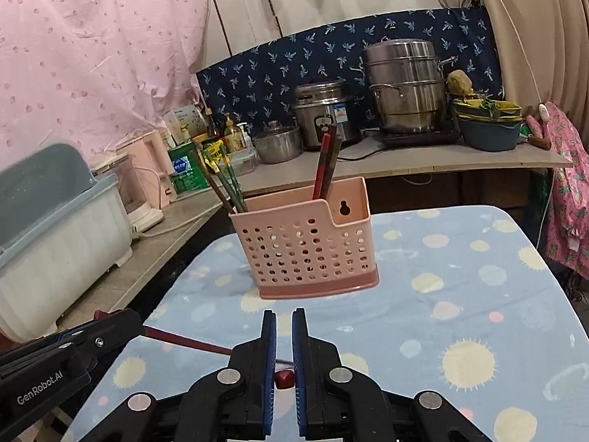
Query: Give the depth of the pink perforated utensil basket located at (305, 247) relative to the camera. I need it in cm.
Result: 38.6 cm.
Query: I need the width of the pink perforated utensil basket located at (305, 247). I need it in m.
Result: 0.179 m.
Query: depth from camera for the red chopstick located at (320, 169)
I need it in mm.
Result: 332 mm.
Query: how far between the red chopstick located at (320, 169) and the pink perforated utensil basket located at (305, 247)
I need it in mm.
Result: 107 mm.
